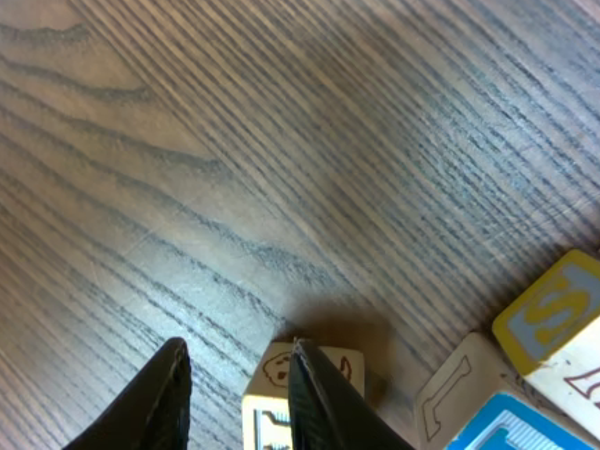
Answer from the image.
(1) Is the whitish block near x=588, y=331 leftward or rightward of the gripper?
Solution: Right
(2) Is the yellow block near x=581, y=285 leftward or rightward of the gripper?
Solution: Right
(3) From the fingertips, how far forward (along the gripper axis) is the yellow block near x=581, y=285? No need to be exact.
Solution: About 13 mm
(4) The yellow block near x=581, y=285 - up or down from the gripper's centerline in the wrist image?
Solution: Up
